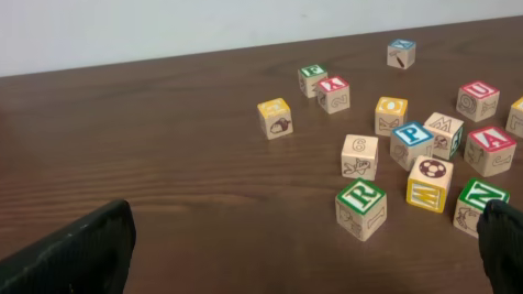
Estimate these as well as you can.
Horizontal move in the image needed to bring the yellow-faced cube at pixel column 274, row 110 to the block at pixel column 362, row 199: right.
the on-screen vertical direction for getting the yellow-faced cube at pixel column 274, row 110 to the block at pixel column 362, row 199 is down
